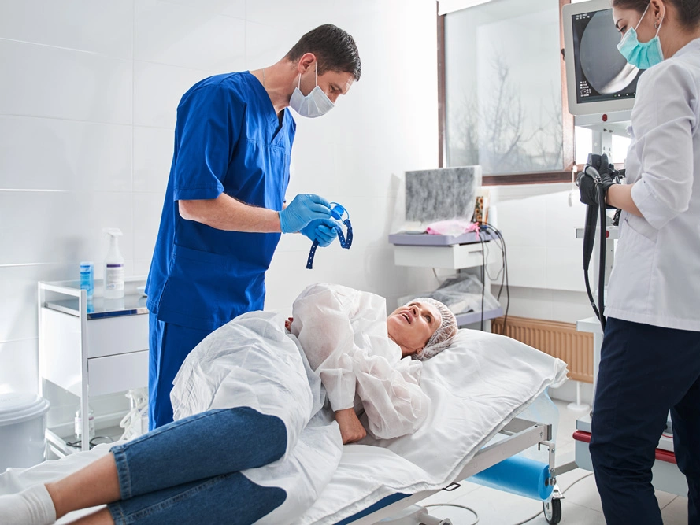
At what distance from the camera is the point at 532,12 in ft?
12.4

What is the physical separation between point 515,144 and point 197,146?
2.74m

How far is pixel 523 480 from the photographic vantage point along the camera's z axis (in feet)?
6.01

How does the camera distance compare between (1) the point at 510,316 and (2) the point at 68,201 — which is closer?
(2) the point at 68,201

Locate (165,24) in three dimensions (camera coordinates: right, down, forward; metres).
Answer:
(-0.83, -1.07, 2.85)

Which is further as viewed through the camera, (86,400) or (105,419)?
(105,419)

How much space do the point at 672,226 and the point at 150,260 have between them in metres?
2.17

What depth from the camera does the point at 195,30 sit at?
2959mm

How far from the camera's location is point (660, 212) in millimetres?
1402

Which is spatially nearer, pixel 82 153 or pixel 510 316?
pixel 82 153

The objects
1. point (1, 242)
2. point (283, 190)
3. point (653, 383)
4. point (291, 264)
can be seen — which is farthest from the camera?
point (291, 264)

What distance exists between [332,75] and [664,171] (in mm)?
905

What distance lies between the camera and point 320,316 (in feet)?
5.30

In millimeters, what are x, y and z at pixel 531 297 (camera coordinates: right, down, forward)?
(1076, 210, 3768)

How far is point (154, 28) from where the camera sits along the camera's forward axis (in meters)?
2.82

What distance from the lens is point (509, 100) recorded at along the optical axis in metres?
3.93

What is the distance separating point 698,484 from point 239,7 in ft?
9.05

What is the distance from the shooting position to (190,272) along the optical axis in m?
1.65

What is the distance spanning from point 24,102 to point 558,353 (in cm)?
294

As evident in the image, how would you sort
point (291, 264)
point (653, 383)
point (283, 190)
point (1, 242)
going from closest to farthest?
point (653, 383)
point (283, 190)
point (1, 242)
point (291, 264)

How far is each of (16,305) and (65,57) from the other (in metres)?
1.01

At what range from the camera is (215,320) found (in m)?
1.68

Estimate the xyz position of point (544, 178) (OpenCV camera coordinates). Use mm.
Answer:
(1146, -496, 3753)
